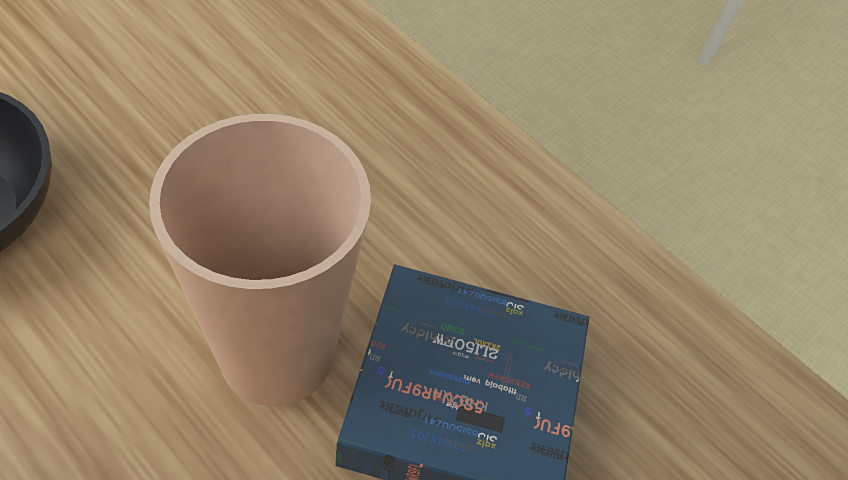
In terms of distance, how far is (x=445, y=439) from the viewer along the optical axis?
0.30 meters

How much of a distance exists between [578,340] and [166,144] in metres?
0.22

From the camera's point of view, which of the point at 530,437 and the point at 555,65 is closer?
the point at 530,437

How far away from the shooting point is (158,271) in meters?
0.36

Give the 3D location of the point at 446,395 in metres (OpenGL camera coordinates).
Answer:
(0.009, -0.059, -0.313)

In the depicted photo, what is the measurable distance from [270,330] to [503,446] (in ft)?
0.33

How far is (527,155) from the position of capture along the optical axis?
0.42m

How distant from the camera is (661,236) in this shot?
4.682ft

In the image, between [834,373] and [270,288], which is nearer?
[270,288]

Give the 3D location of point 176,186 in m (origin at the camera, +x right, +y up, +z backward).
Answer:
(-0.079, 0.017, -0.263)

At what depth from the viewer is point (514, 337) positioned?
0.33 metres

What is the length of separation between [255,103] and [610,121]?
1.24 metres

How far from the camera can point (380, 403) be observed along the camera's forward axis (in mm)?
309

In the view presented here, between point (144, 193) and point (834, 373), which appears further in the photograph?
point (834, 373)

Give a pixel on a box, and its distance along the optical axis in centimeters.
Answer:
(464,385), 31.6 centimeters

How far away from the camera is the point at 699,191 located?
1493mm

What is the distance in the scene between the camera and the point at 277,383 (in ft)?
1.01

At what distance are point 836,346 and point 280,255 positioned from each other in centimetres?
125.9
